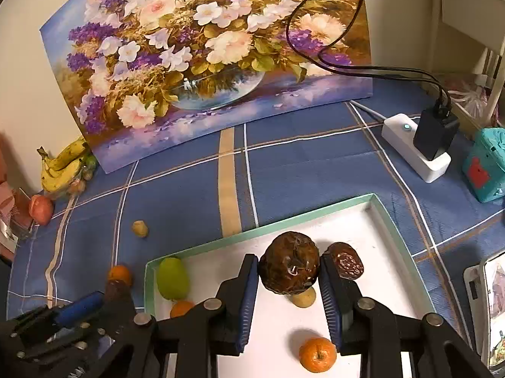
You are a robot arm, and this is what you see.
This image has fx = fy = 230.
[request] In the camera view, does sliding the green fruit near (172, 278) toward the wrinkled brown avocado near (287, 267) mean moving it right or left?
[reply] right
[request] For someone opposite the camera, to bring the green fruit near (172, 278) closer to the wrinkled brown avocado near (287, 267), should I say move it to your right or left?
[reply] left
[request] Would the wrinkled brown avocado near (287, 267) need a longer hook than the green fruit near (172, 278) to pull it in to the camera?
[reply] no
